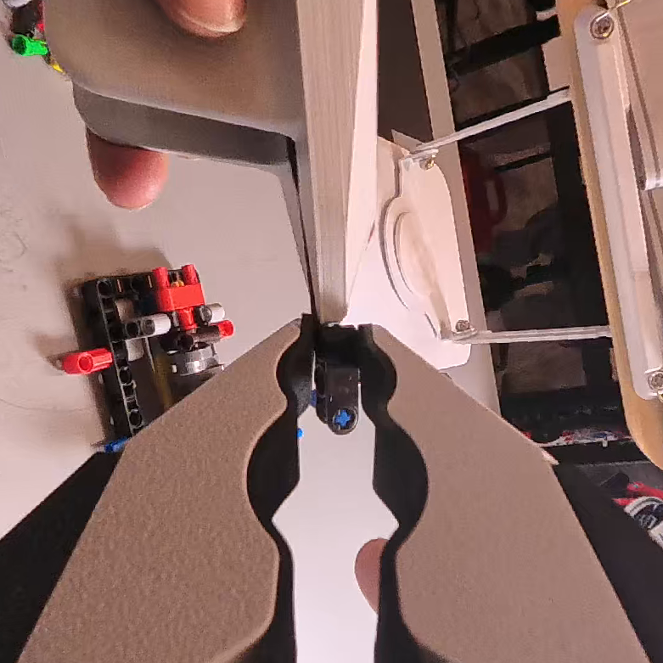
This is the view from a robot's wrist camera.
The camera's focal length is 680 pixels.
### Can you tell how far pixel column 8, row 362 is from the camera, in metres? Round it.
0.22 metres

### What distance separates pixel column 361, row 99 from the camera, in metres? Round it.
0.13 metres

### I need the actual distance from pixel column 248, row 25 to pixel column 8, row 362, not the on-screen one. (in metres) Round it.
0.14 metres

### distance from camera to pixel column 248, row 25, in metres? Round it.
0.13 metres

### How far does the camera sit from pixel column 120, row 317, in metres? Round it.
0.25 metres

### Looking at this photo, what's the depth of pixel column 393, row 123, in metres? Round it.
0.53 metres

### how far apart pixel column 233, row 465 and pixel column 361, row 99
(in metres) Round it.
0.08 metres

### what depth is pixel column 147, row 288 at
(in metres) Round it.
0.27 metres

